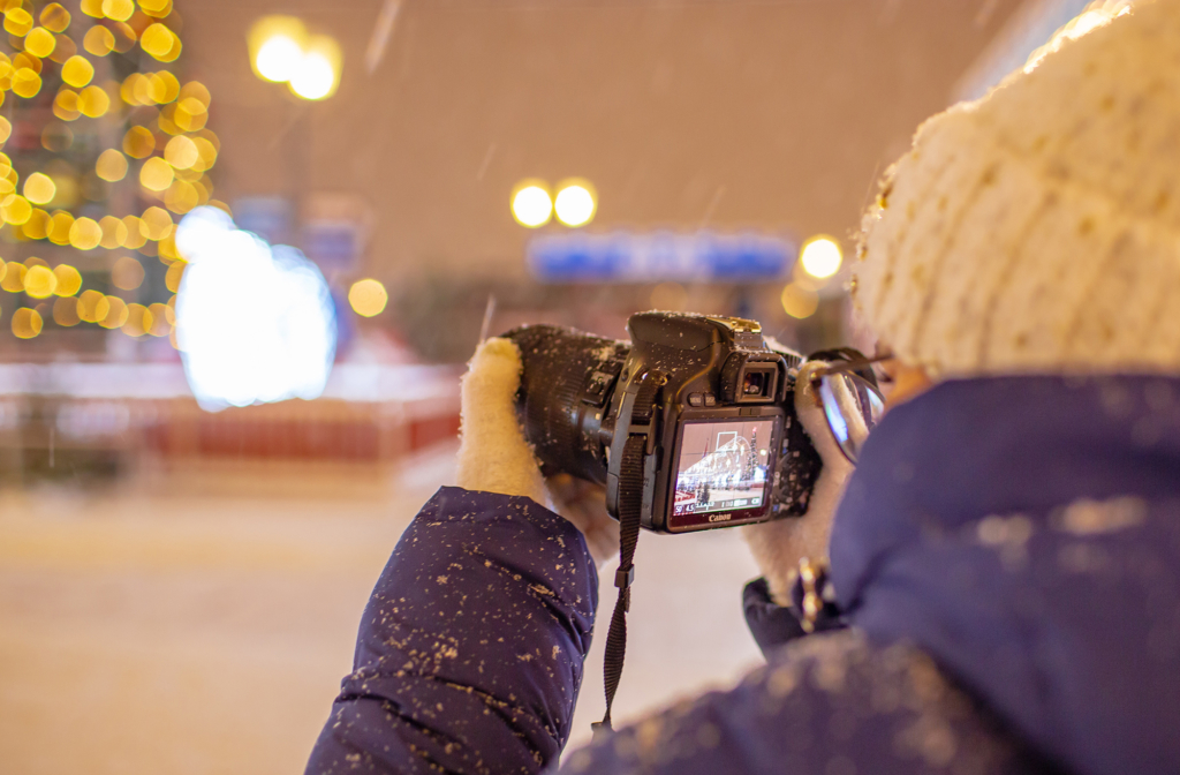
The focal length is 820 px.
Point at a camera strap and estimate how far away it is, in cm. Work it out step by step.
Position in the image: (627, 536)
Edge pixels: (598, 738), (648, 374)
Size in pixels = √((648 - 598)² + (738 - 374)²) = 367 px
True size ≈ 15.6 cm
Depth = focal length · true size / size in pixels = 820 · 15.6 / 367 = 34.9 cm
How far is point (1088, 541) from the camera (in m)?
0.184
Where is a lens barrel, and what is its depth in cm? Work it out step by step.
Position in the image: (568, 396)
Edge pixels: (558, 326), (577, 476)
Size in pixels = √((577 - 558)² + (476 - 326)²) = 151 px
True size ≈ 7.2 cm
Depth = focal length · true size / size in pixels = 820 · 7.2 / 151 = 39.1 cm
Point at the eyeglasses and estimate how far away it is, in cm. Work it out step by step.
Position in the image: (848, 397)
Edge pixels: (842, 350), (854, 464)
Size in pixels = √((854 - 842)² + (464 - 350)²) = 115 px
True size ≈ 5.1 cm
Depth = focal length · true size / size in pixels = 820 · 5.1 / 115 = 36.4 cm
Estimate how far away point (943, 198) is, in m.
0.215
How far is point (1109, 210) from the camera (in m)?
0.196
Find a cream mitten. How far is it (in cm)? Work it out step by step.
Position in the image: (823, 502)
Edge pixels: (778, 601), (837, 382)
Size in pixels = √((837 - 778)² + (601 - 382)²) = 227 px
True size ≈ 10.7 cm
Depth = focal length · true size / size in pixels = 820 · 10.7 / 227 = 38.7 cm
